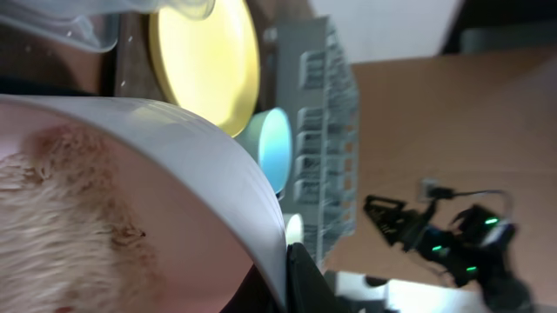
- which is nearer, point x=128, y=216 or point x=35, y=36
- Should be point x=128, y=216.
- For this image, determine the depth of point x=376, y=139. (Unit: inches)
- The depth is 41.4in.
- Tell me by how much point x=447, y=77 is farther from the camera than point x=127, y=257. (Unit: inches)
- 33.3in more distance.
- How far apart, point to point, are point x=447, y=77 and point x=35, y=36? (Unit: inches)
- roughly 43.8in
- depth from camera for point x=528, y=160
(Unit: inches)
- I'd estimate 34.7in.
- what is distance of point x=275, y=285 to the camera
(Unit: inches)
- Roughly 2.5in.
